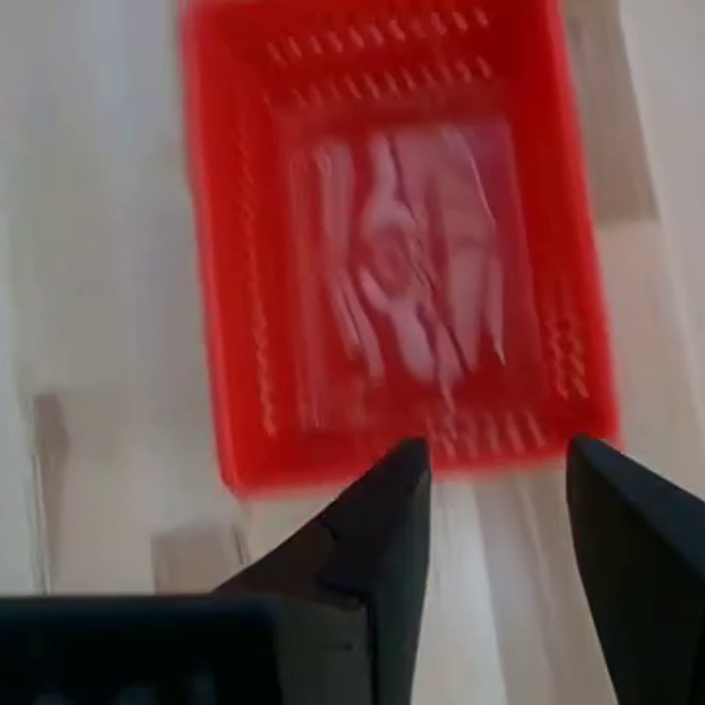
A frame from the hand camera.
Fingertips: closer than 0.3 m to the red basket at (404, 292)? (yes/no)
yes
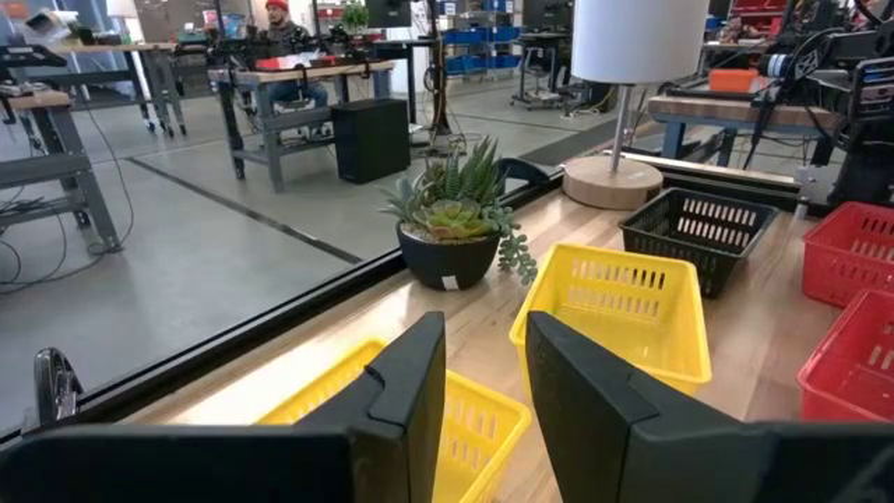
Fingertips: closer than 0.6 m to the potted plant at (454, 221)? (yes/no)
yes
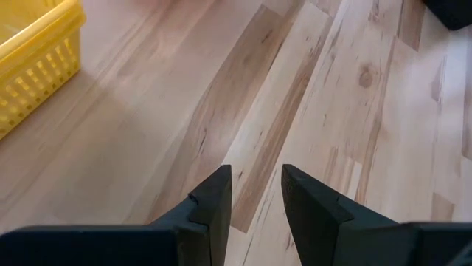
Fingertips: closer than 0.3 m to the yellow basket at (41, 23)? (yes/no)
yes
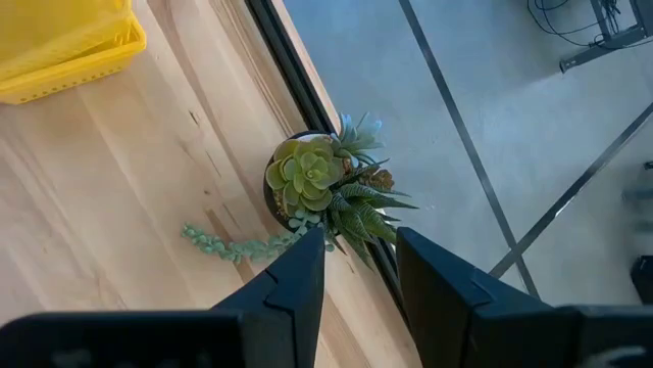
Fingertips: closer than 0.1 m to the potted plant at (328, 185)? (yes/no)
no
